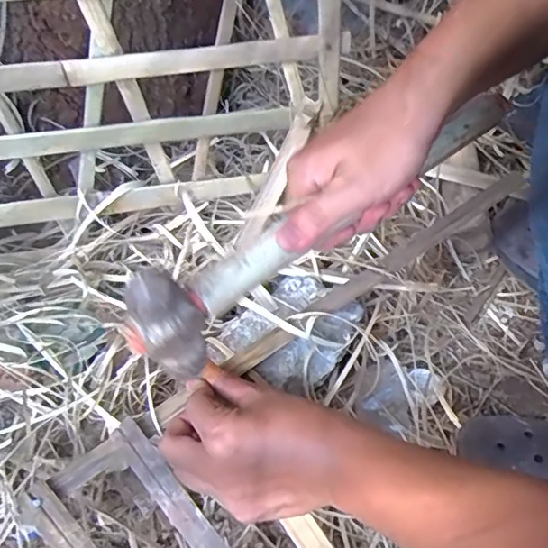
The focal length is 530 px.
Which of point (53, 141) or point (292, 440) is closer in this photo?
point (292, 440)

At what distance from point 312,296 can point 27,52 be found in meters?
0.48

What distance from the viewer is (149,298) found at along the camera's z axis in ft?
0.82

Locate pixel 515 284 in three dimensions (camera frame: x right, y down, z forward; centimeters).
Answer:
(25.7, 1.1, 56.9)

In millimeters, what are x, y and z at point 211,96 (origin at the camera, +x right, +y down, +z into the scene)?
(-57, -161, 484)

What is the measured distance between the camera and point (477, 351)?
52.8cm

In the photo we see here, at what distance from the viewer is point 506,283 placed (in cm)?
57.1

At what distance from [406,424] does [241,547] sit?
0.16m

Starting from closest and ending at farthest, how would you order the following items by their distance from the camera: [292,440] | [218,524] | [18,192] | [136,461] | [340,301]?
[292,440]
[136,461]
[218,524]
[340,301]
[18,192]

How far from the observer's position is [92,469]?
14.58 inches

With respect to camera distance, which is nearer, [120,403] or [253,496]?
[253,496]

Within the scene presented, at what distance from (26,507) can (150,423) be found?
0.303 feet

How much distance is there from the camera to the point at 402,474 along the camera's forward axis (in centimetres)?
27.5

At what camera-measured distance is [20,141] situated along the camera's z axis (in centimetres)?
45.7

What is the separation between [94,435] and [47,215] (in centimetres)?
21.0

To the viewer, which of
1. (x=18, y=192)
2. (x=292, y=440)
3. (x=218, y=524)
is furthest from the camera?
(x=18, y=192)

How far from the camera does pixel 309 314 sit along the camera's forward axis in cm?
43.3

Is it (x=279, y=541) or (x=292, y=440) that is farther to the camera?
(x=279, y=541)

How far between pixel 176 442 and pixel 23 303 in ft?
0.75

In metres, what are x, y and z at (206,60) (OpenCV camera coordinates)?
(-0.057, -0.181, 0.453)

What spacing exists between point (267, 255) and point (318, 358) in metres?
0.18

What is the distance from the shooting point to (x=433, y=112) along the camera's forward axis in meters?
0.29

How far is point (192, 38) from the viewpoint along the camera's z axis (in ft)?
1.93
